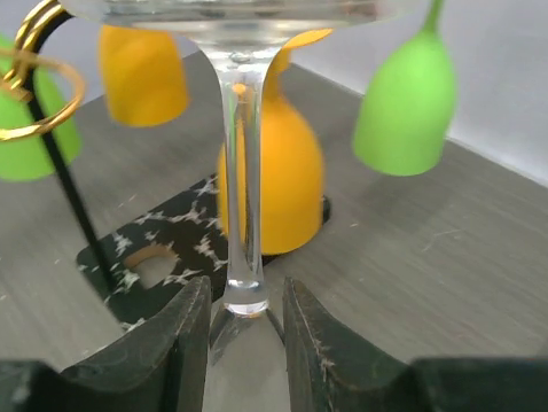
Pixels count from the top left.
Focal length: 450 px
What depth would a depth sensor at the camera report for pixel x=38, y=218?
about 53.8cm
What depth would a depth sensor at the camera report for pixel x=101, y=154?
about 62.2cm
What depth would a depth sensor at the camera report for pixel x=491, y=234?
about 50.4cm
What depth would a depth sensor at the camera report for pixel x=303, y=236?
about 35.0cm
What depth would a depth sensor at the camera report for pixel x=321, y=171?
about 33.6cm
What depth would a depth sensor at the camera report for pixel x=329, y=364?
about 7.7cm
Tell me the distance from the camera to pixel x=190, y=270.
about 45.8cm
Say how far pixel x=190, y=270 is from pixel x=303, y=236.
about 15.8cm
